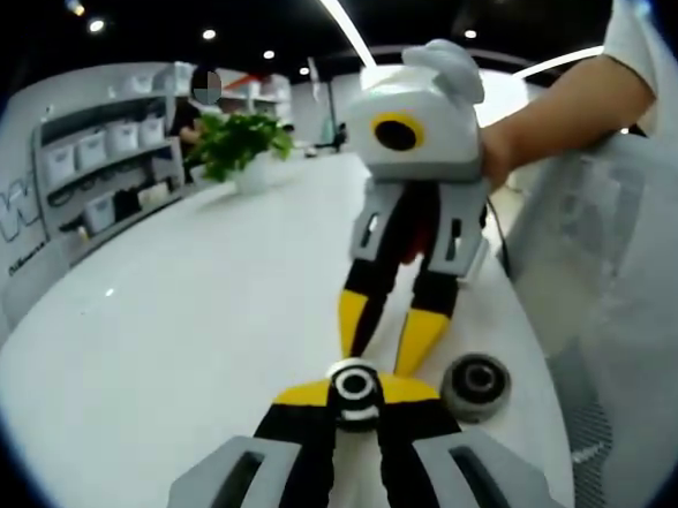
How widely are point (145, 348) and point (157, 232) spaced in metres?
0.53

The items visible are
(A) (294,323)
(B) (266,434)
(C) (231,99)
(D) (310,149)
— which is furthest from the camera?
(C) (231,99)

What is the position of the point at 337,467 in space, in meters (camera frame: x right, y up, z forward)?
(-0.002, -0.106, 0.088)

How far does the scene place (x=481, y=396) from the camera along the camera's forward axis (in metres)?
0.10

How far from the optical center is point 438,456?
45mm

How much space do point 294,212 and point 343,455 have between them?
431 mm

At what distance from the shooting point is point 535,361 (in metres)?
0.12

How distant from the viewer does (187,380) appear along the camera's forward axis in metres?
0.14

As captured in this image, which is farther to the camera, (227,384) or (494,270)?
(494,270)

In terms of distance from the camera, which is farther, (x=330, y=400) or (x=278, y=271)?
(x=278, y=271)

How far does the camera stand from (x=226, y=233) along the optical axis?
42.7cm

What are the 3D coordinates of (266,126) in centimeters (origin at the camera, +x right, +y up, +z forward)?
(-22.1, 39.0, 65.3)

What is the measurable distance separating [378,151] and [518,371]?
0.17 m

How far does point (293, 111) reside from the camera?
4388 mm

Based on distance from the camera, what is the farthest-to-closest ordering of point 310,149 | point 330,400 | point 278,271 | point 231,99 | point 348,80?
point 348,80 > point 231,99 > point 310,149 > point 278,271 > point 330,400

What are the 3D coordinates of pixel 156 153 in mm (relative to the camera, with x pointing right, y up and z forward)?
(-1998, 1114, 1965)

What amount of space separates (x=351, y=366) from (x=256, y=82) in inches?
158.97

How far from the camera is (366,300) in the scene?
0.475 feet

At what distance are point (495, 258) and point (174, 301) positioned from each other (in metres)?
0.38

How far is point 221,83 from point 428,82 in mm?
3901

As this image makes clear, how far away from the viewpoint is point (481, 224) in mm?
125

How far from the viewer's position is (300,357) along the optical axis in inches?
6.30

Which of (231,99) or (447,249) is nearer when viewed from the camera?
(447,249)
